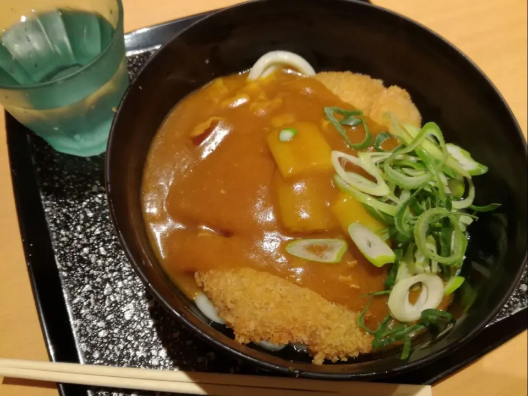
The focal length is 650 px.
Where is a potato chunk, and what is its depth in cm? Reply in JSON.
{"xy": [300, 150], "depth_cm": 31.3}
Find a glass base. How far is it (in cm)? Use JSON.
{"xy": [82, 142], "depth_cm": 35.4}
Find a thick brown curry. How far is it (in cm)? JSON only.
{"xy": [249, 190], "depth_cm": 31.4}
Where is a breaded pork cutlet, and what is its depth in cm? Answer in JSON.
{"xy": [283, 314], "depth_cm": 29.8}
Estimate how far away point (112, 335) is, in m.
0.322
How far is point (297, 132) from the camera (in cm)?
31.9
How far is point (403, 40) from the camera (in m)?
0.346
